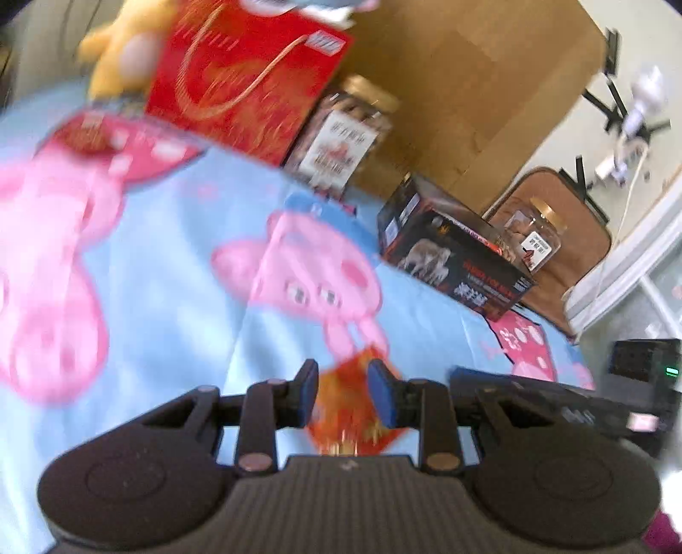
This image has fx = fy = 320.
- How far from the red-orange snack packet located at <354, 405> is the blue cartoon sheet located at <179, 273>? Roughly is fine.
- Approximately 151mm.
- Along the viewing direction, how far away is the blue cartoon sheet located at <179, 273>? Roughly is fine.
- Approximately 197mm.
- What depth does the camera see the brown cushion located at <584, 230> at? Roughly is fine.
- Approximately 564mm.
- From this vantage point, how far off is the red-orange snack packet located at <354, 405>? Roughly is fine.
- Approximately 208mm.
- Could you estimate how far the gold-lidded nut jar located at <345, 141> is from the camera? Roughly is fine.
- Approximately 347mm.
- How far from the camera would you say the wooden panel located at <460, 85> is? Roughly is fine.
- Approximately 405mm.
